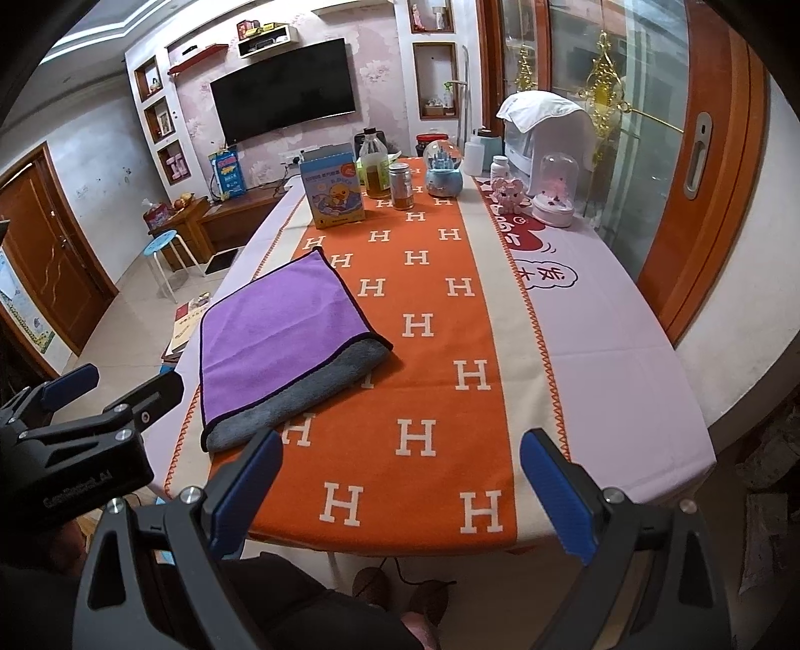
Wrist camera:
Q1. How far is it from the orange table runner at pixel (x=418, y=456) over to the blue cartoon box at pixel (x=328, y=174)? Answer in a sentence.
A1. distance from the orange table runner at pixel (x=418, y=456) to the blue cartoon box at pixel (x=328, y=174) is roughly 59.2cm

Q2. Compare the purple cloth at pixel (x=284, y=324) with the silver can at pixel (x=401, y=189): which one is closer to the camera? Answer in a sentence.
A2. When the purple cloth at pixel (x=284, y=324) and the silver can at pixel (x=401, y=189) are compared by distance to the camera, the closer is the purple cloth.

